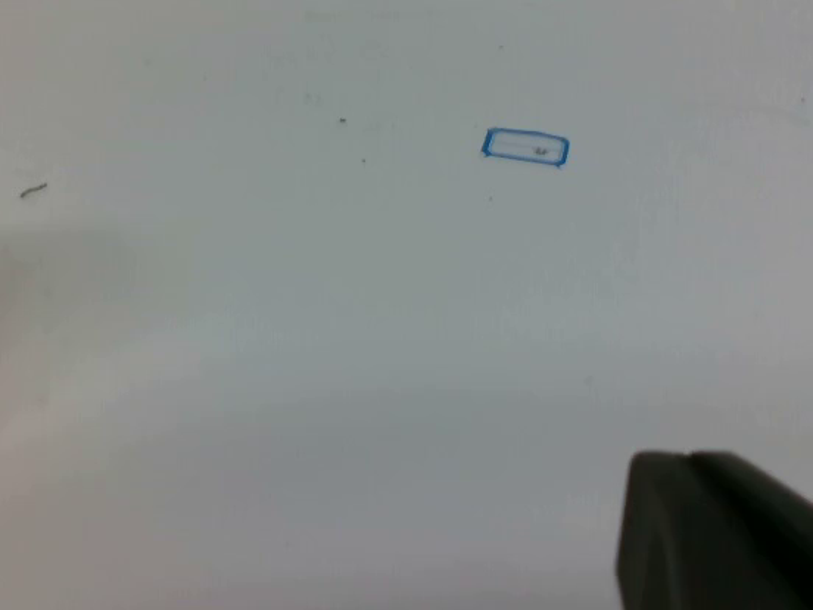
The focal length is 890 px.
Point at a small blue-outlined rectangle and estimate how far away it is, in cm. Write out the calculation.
Pixel: (526, 146)
Edge pixels: (485, 139), (568, 152)
Span in the image = sqrt((568 - 485)^2 + (152 - 139)^2) = 84 px
Physical span: about 3.6 cm
Distance = focal length * physical span / span in the image = 890 * 3.6 / 84 = 38.1 cm
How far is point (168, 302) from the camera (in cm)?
32.5
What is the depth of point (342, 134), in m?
0.396
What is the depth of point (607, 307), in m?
0.321
